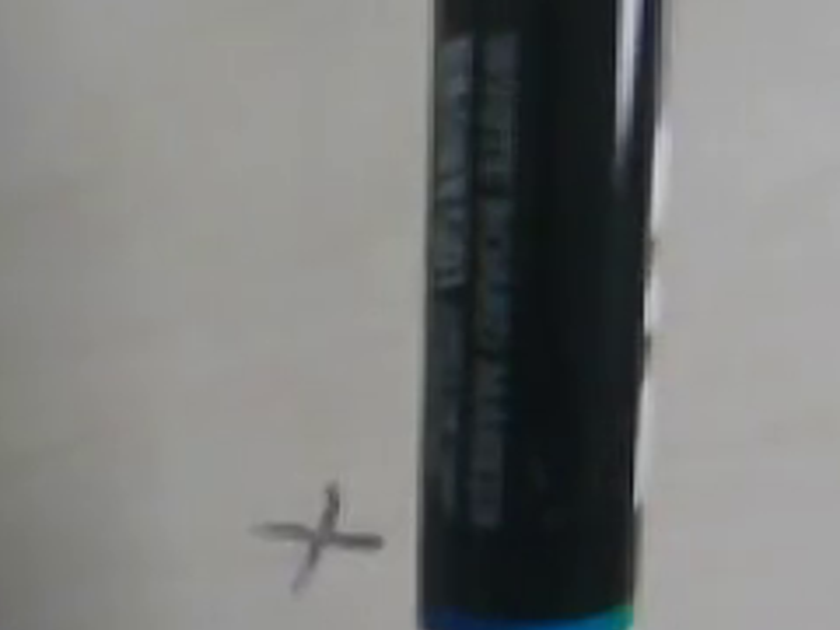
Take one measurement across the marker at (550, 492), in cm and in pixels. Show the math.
True span ≈ 1.4 cm
Edge pixels: (421, 490), (638, 495)
Span in pixels = sqrt((638 - 421)^2 + (495 - 490)^2) = 217 px
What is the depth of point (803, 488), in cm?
14.9
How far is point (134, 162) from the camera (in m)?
0.128
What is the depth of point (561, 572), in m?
0.104
